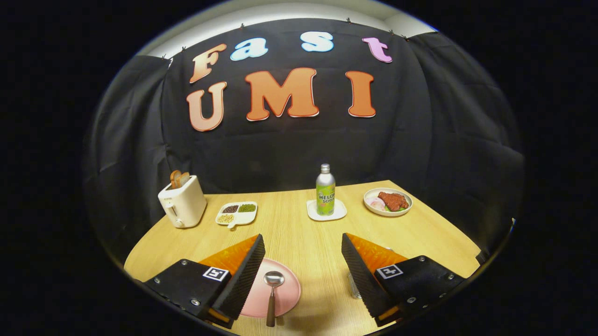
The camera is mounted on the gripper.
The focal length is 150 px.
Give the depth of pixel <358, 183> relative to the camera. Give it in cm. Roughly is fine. roughly 82 centimeters
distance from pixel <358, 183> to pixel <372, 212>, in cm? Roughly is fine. roughly 35 centimeters
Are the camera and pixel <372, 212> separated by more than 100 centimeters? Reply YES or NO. NO
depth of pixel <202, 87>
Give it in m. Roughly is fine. roughly 0.61 meters
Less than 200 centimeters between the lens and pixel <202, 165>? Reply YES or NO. YES
